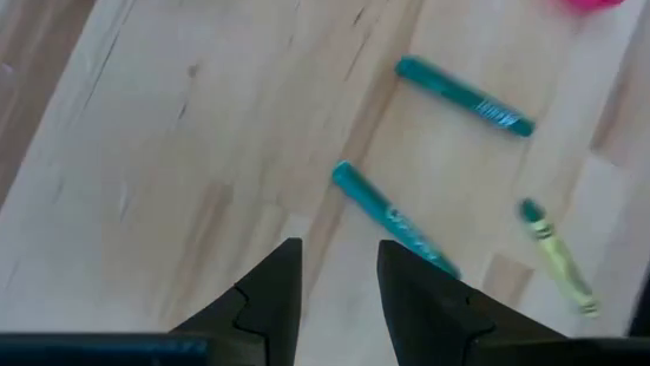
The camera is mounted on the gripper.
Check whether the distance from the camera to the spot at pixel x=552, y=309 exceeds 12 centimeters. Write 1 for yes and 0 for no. 1
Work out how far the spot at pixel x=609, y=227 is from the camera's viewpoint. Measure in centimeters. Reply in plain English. The spot at pixel x=609, y=227 sits about 22.7 centimeters away.
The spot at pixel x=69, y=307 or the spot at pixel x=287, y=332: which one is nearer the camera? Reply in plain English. Closer: the spot at pixel x=287, y=332
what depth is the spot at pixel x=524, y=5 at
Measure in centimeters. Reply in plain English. I'd say 17.7 centimeters.
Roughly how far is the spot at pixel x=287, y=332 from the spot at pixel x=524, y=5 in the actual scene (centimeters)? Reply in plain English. ~18.0 centimeters
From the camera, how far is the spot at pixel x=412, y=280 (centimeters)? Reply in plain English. Close to 8.0 centimeters.
